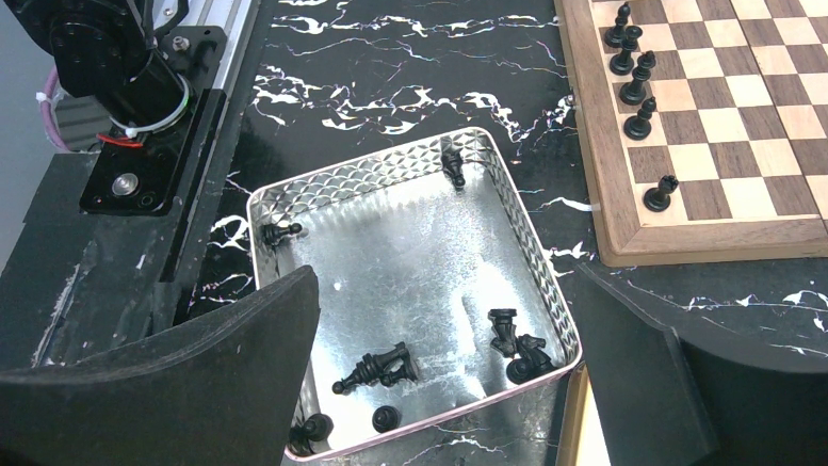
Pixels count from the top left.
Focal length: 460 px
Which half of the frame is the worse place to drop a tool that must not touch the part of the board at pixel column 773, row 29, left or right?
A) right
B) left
A
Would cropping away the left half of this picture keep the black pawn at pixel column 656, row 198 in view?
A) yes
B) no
A
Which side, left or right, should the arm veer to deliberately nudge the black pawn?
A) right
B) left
A
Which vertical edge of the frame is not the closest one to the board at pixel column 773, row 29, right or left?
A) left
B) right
A
